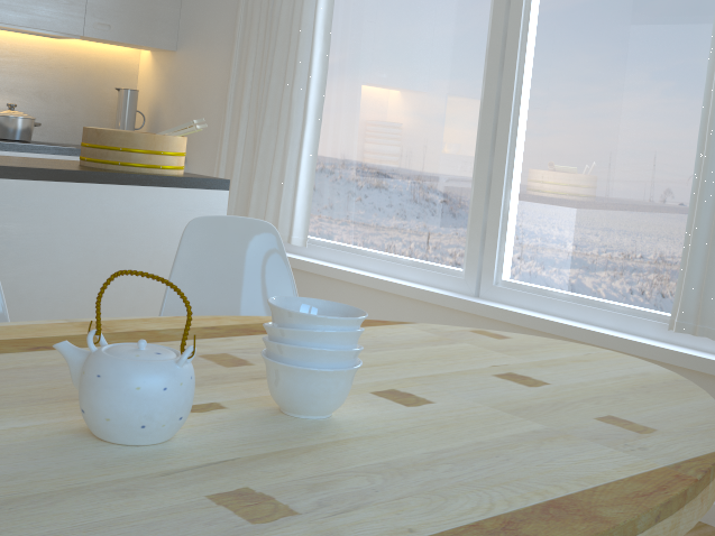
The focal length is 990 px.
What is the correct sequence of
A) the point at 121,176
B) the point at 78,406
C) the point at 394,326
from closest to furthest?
1. the point at 78,406
2. the point at 394,326
3. the point at 121,176

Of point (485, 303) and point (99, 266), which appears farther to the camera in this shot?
point (485, 303)

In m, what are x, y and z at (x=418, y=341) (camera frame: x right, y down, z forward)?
(0.13, 0.15, 2.14)

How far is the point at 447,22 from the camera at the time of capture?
14.1 feet

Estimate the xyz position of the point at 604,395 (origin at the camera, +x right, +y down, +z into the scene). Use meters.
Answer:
(0.44, 0.23, 1.83)

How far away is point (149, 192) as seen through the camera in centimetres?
336

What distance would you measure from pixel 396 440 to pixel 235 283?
132 cm

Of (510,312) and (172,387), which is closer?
(172,387)

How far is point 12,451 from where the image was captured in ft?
3.94

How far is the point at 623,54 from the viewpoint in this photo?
3.69 metres

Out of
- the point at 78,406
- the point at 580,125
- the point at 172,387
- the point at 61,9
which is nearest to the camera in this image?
the point at 172,387

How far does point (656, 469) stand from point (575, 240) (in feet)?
8.24

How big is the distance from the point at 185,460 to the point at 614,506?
1.71 feet

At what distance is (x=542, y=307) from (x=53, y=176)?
1.93m

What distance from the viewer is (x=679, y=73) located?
3.53 metres

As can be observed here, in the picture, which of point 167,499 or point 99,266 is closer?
point 167,499

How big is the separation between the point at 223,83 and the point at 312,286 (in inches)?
51.2

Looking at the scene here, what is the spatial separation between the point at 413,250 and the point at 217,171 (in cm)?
133

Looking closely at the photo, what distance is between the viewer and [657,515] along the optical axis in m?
1.27

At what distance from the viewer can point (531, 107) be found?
399cm

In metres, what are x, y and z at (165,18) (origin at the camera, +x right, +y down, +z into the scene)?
(-1.10, -1.43, 5.55)

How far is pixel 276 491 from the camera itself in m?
1.17

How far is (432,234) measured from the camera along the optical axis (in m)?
4.38
